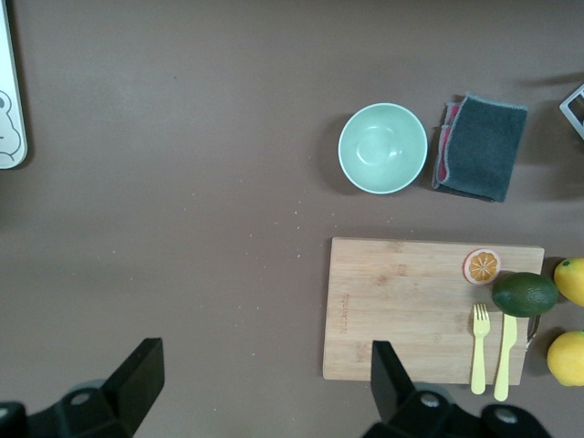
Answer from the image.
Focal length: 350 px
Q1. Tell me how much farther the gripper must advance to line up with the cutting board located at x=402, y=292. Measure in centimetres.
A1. about 37.4 cm

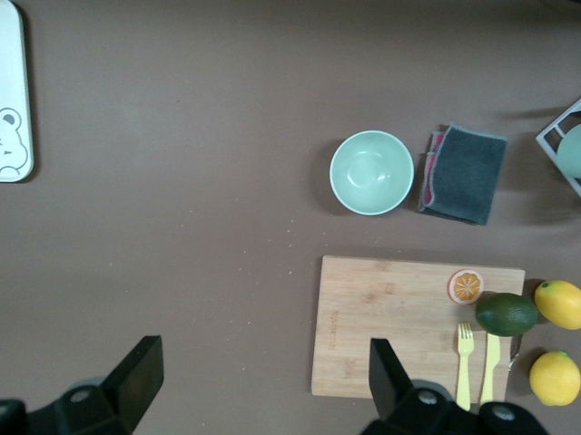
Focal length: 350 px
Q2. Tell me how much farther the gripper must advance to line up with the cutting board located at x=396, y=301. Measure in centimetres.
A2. about 38.6 cm

